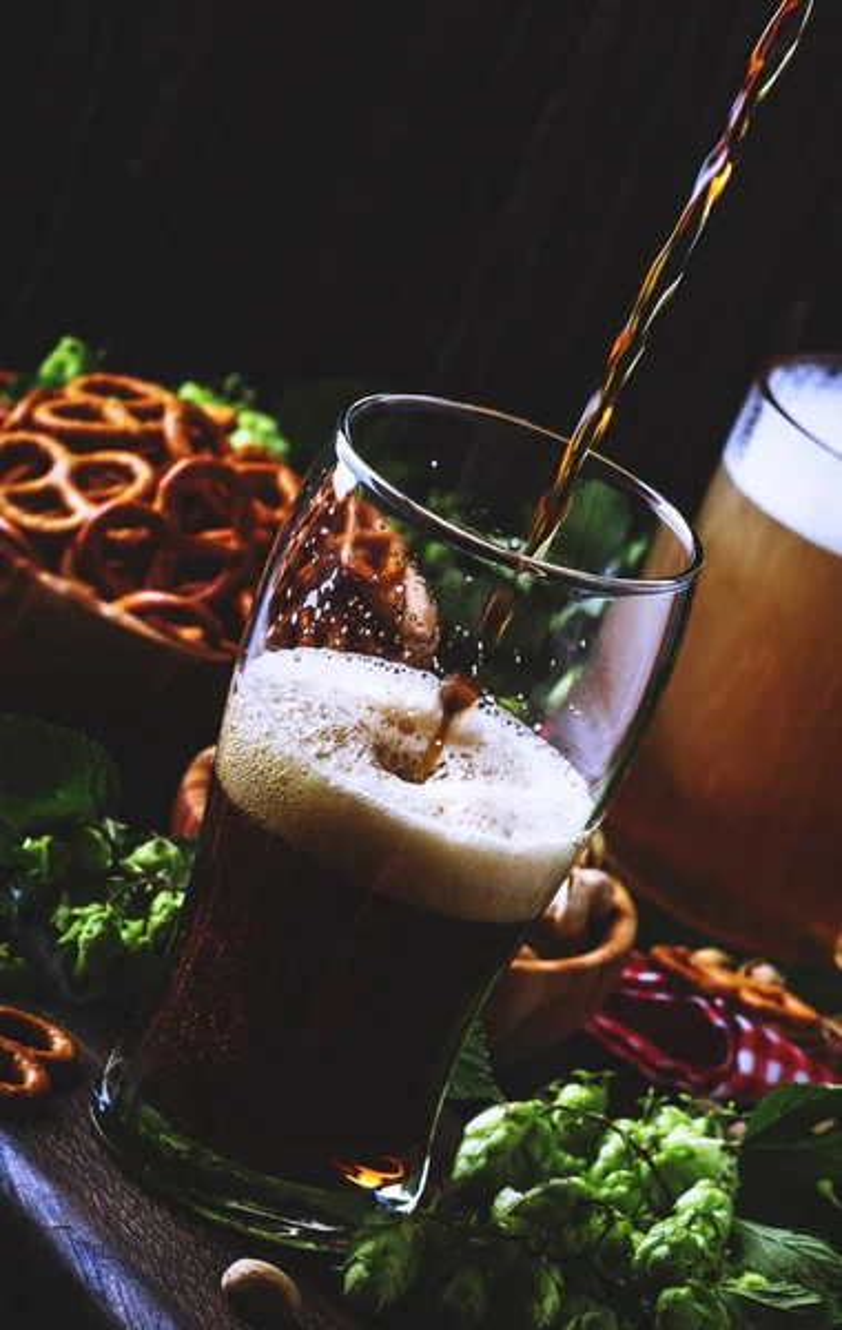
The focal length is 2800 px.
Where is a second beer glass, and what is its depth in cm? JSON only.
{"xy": [388, 810], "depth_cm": 47.8}
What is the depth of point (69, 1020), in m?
0.552
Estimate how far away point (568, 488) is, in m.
0.505
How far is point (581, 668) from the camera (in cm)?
48.6
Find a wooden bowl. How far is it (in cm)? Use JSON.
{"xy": [528, 978], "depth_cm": 59.1}
